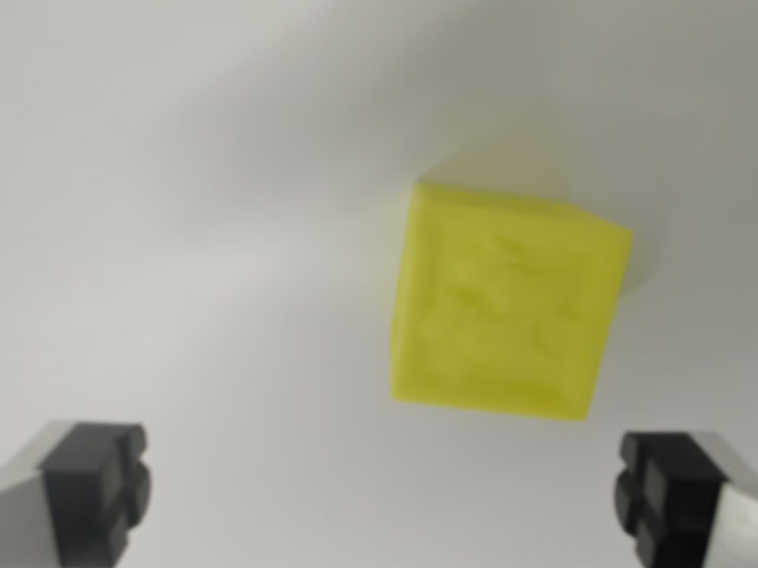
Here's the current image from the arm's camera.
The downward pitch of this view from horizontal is 73°.
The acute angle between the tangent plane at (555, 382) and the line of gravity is 87°.
